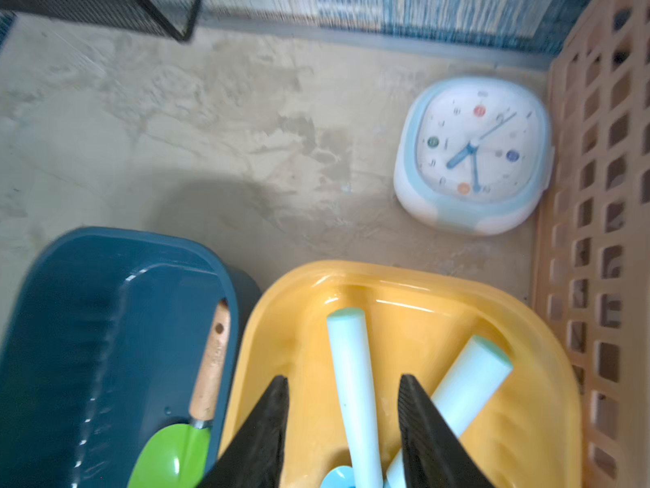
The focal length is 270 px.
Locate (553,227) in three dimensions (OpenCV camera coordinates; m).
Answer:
(0.146, -0.010, 0.166)

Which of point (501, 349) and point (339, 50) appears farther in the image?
point (339, 50)

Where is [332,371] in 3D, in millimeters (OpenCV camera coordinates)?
(6, 88, 204)

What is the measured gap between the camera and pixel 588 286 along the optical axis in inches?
5.26

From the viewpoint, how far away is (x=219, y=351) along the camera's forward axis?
195mm

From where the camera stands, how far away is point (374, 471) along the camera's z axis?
169mm

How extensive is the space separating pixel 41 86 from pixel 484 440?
54.7 cm

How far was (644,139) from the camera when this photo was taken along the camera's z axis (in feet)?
0.356

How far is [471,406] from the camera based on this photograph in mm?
157

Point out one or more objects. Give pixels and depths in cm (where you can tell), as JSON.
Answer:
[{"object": "yellow box", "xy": [400, 275]}, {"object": "pale blue handle", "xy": [351, 338], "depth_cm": 17.1}, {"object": "pale blue clock", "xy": [474, 153], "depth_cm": 17.8}]

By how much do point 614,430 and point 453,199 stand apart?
0.410ft

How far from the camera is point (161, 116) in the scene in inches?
11.40

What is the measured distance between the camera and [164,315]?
24.5 centimetres

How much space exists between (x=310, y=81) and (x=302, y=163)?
7.8 centimetres

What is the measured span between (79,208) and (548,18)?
0.454 meters

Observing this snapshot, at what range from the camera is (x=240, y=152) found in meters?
0.260

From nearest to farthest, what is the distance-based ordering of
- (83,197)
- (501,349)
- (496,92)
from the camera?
(501,349), (496,92), (83,197)

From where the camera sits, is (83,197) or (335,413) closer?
(335,413)
